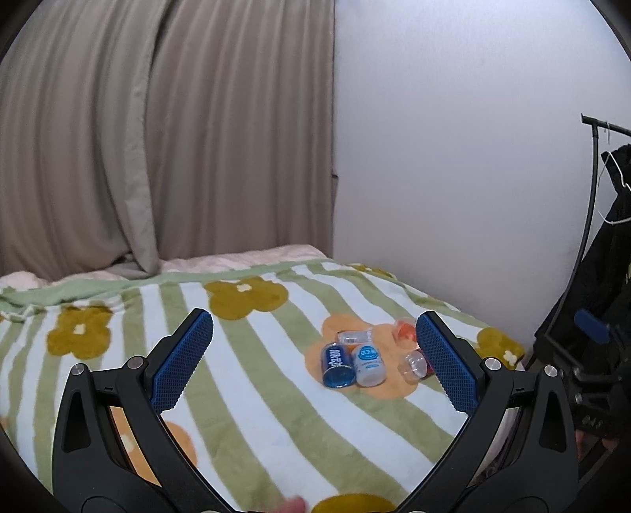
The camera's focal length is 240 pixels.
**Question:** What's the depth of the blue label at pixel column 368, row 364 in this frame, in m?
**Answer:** 0.406 meters.

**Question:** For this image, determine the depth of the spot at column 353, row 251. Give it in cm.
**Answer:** 108.3 centimeters.

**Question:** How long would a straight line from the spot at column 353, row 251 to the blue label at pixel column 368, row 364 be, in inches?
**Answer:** 28.0 inches.

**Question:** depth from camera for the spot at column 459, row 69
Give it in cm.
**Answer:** 52.3 centimeters.

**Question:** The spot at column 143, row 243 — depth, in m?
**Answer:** 0.607 meters.

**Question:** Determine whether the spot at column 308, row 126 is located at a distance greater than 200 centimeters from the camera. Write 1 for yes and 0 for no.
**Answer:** 0

